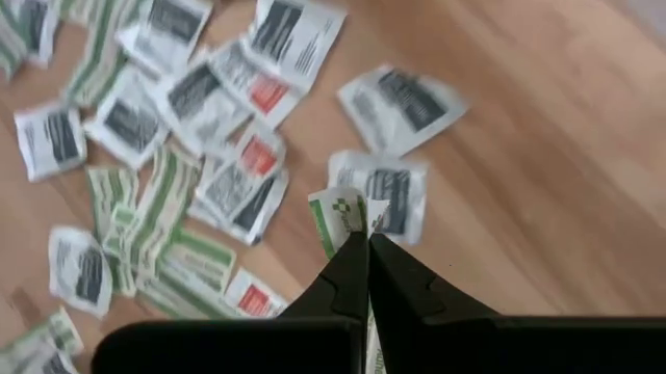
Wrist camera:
teleop here, will the squarish white packet @ 403,107 fit between the pads at 3 cm open?
[A] Yes [B] No
B
Report the longest visible dimension of the green-and-white bandage strip @ 168,193.
[A] 23 cm [B] 5 cm [C] 14 cm [D] 8 cm
D
The squarish white packet @ 403,107 is how far from the camera?
[A] 7 cm [B] 4 cm [C] 18 cm [D] 11 cm
C
